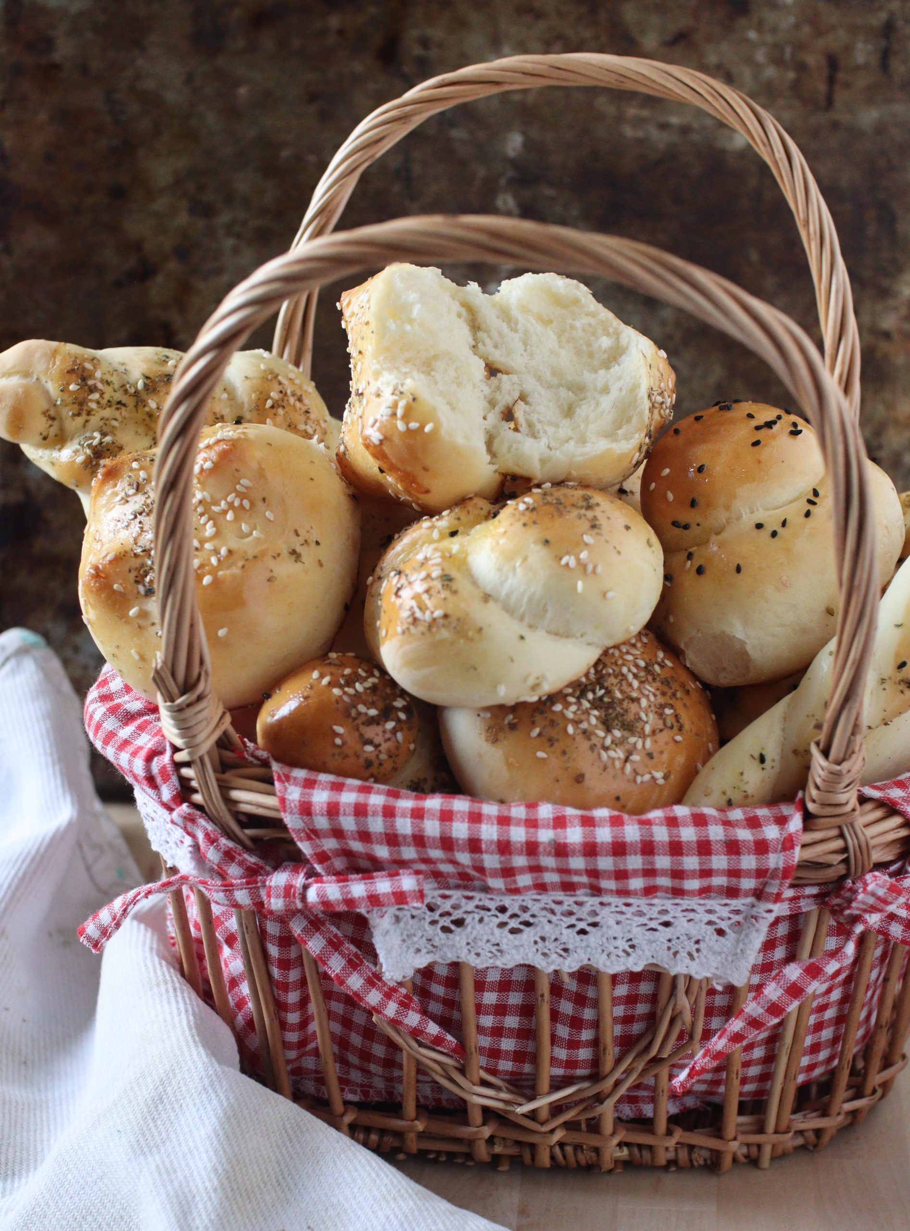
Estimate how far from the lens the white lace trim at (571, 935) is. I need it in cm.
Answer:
Maybe 48.9 cm.
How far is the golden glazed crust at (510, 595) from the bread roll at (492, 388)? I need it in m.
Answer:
roughly 0.086 m
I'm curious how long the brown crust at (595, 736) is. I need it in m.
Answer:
It's about 0.083 m long.
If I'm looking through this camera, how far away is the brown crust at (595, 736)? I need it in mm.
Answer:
Somewhere near 506 mm.
